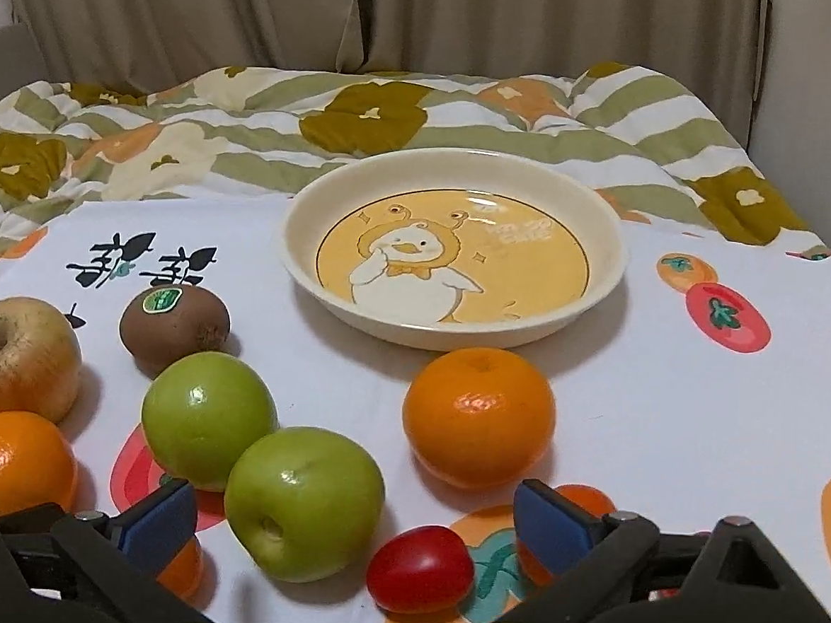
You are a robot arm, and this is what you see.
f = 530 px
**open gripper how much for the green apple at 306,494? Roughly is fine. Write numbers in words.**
two inches

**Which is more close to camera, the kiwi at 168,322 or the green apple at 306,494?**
the green apple

